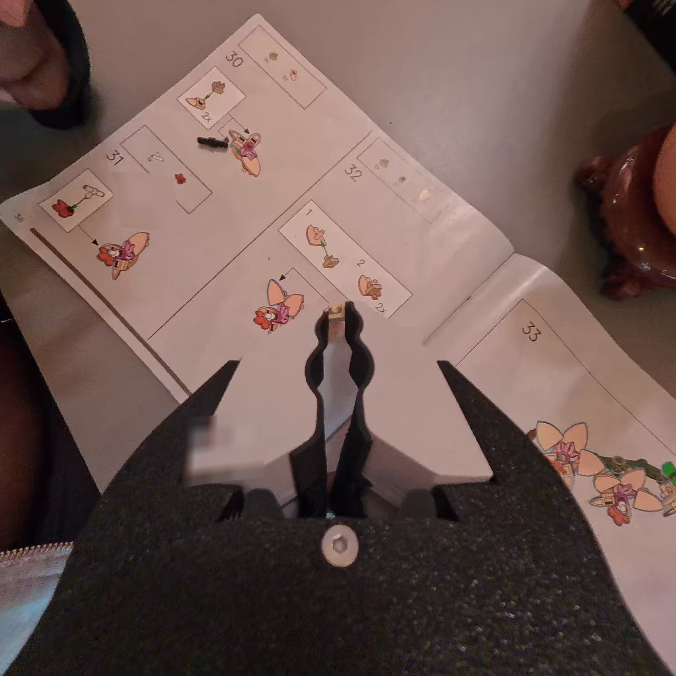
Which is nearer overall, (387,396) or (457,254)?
(387,396)

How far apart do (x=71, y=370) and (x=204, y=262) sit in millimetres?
86

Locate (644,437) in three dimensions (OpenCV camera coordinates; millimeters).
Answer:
(148, 47, 146)

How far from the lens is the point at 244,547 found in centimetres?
5.0

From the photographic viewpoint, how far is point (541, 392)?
14.8 cm

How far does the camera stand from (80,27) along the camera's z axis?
5.61 inches

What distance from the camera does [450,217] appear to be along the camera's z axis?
0.521 ft

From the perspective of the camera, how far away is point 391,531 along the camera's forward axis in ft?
0.169

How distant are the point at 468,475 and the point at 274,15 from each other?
0.246 metres

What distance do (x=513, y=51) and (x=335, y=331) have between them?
18.5cm

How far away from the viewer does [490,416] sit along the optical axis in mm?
77

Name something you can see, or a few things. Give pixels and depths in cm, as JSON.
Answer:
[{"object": "open instruction booklet", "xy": [313, 154], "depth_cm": 16.4}, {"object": "small black pin", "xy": [212, 141], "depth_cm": 16.2}, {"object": "pot", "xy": [649, 226], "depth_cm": 12.9}]

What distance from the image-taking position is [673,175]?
10.9 cm

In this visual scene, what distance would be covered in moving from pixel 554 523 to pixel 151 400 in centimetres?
16.6

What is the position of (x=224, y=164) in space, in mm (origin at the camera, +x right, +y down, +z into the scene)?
(-61, -94, 164)

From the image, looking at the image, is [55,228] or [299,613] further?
[55,228]

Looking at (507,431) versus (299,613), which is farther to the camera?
(507,431)

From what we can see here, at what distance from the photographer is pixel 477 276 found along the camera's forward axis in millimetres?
155
